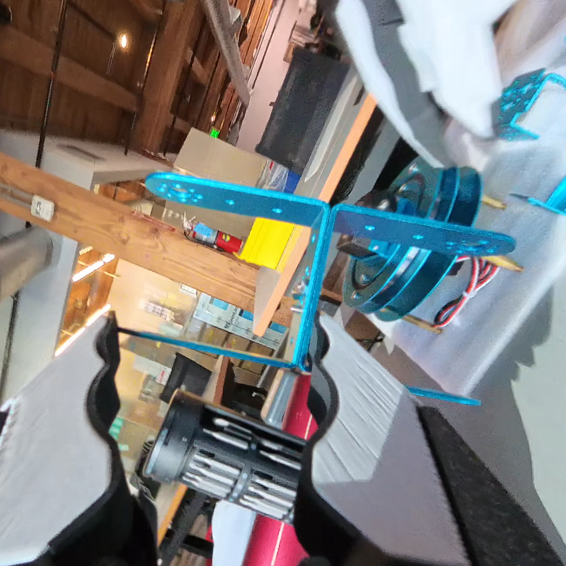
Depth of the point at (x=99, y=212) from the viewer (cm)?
243.8
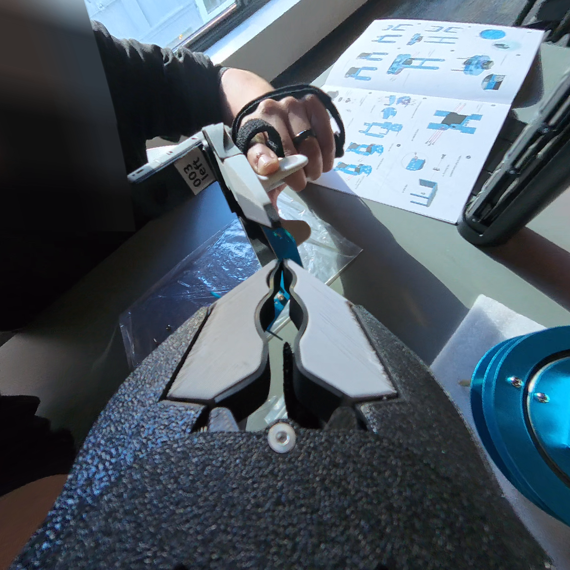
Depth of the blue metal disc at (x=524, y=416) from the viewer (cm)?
14.7
